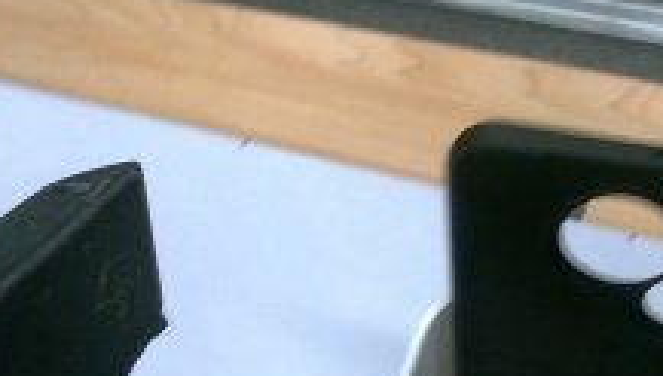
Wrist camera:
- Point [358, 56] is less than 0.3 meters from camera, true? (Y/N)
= N
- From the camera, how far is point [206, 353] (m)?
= 0.311
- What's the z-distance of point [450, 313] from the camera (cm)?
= 19.8
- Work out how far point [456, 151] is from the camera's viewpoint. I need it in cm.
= 15.1
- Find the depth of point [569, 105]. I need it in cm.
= 34.8
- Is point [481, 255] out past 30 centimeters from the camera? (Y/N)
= N
